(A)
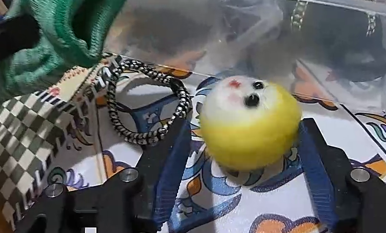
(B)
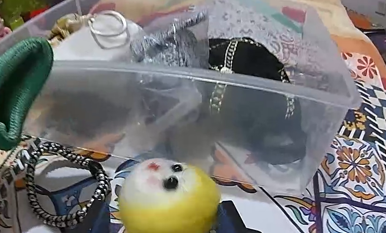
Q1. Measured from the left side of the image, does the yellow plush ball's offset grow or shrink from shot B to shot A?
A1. grow

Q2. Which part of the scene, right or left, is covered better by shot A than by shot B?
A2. left

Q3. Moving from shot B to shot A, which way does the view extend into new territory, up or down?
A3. down

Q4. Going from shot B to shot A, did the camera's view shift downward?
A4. yes

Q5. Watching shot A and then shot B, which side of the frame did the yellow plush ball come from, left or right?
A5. right

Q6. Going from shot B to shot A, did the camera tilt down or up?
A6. down

